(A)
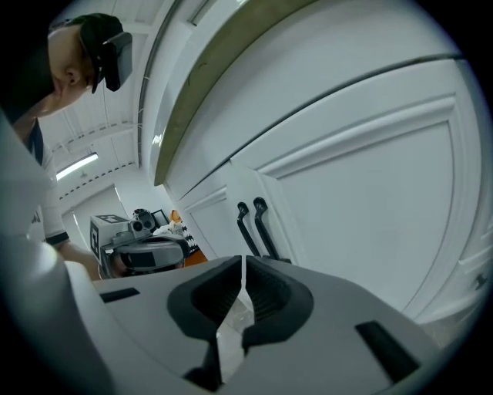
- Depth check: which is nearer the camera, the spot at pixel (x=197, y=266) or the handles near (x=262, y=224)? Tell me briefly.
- The spot at pixel (x=197, y=266), it seems.
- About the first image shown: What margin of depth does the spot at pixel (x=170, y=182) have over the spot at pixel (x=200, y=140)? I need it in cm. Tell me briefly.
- Something like 14.4 centimetres.
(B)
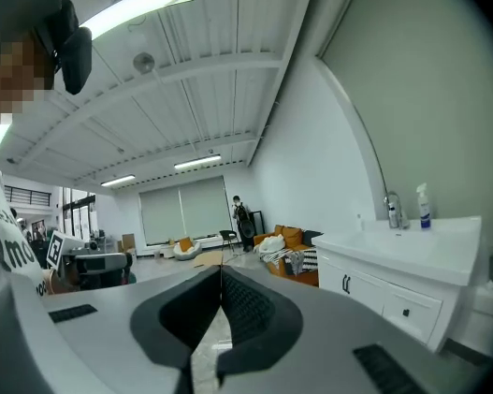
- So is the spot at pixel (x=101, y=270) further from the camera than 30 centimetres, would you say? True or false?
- false
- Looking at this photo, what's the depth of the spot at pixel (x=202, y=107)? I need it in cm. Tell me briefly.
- Approximately 176.5 centimetres.
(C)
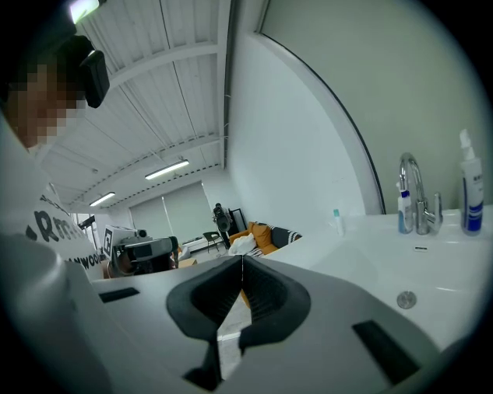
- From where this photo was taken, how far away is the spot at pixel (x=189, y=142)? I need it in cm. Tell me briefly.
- Somewhere near 233.8 centimetres.
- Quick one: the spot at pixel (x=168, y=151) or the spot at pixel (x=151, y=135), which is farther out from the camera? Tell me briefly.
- The spot at pixel (x=168, y=151).
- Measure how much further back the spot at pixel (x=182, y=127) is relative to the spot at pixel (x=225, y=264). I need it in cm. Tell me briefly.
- The gap is 176.0 centimetres.
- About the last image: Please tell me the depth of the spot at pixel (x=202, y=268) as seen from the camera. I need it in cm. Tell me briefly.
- Roughly 7.8 centimetres from the viewpoint.
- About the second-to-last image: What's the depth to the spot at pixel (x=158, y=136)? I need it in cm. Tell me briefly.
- Its depth is about 207.2 centimetres.
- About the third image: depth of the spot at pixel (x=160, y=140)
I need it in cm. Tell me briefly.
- It's about 185.0 centimetres away.
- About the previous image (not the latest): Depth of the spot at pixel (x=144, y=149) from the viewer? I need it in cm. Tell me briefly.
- Roughly 228.7 centimetres.
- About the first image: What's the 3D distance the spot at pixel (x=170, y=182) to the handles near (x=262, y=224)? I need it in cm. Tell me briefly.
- Close to 29.7 centimetres.
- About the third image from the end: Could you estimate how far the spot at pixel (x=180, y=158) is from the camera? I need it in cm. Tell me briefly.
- Maybe 21.6 centimetres.
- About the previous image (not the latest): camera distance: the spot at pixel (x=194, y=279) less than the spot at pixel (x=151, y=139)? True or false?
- true
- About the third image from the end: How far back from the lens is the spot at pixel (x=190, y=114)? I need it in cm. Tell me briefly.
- Its depth is about 14.0 centimetres.
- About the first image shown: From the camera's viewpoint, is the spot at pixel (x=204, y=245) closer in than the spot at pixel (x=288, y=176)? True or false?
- false
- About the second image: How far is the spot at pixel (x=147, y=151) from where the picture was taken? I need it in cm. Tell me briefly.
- The spot at pixel (x=147, y=151) sits about 234.9 centimetres away.
